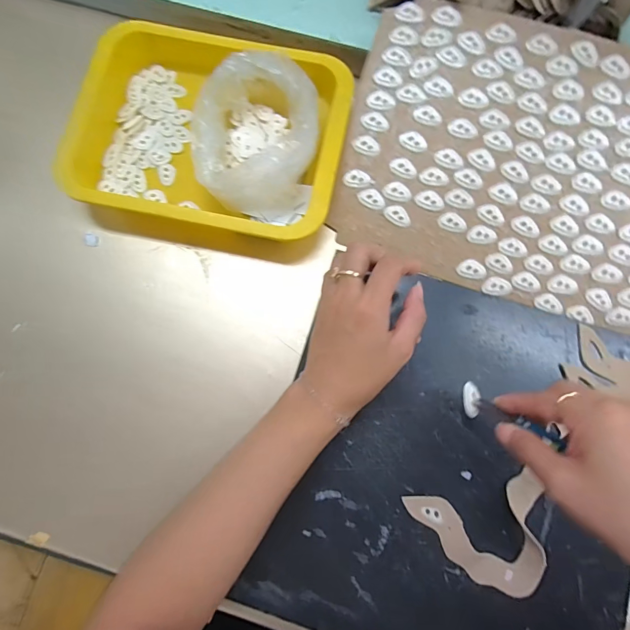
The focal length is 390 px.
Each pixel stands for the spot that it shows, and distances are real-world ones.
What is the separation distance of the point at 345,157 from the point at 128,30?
241mm

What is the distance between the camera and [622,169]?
1.142 ft

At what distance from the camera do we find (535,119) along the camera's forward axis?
0.35 m

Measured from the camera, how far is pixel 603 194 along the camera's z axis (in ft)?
1.15

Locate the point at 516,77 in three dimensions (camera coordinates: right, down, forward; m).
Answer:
(0.181, -0.214, 0.347)

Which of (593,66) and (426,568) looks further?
(593,66)

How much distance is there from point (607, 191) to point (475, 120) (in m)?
0.14

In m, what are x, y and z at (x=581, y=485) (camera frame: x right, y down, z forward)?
(0.143, 0.092, 0.207)

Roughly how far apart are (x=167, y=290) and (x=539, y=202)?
36.5 centimetres

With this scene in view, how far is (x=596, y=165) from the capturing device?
348 mm

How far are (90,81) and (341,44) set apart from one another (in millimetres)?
246

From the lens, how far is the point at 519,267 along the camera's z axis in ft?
1.19

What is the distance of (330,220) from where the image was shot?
1.254ft

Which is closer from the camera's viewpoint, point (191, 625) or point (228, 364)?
point (191, 625)

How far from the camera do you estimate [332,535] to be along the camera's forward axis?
0.31 m

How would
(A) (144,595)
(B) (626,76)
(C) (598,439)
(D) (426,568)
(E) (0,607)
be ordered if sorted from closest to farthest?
(C) (598,439), (A) (144,595), (D) (426,568), (B) (626,76), (E) (0,607)

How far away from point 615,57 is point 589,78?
0.086ft

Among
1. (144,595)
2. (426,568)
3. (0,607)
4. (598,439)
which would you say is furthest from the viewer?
(0,607)

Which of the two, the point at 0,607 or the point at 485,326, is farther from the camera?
the point at 0,607

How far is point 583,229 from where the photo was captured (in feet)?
1.17

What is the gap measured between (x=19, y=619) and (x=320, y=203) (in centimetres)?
126.9

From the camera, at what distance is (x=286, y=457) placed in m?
0.28

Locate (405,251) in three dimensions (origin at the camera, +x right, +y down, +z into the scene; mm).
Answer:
(88, -62, 373)
